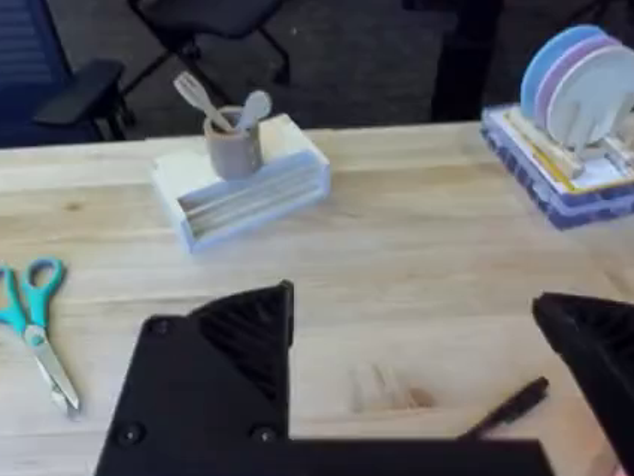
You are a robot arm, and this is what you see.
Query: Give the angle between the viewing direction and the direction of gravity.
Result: 41 degrees
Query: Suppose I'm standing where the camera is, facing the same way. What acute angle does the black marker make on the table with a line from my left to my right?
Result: 34 degrees
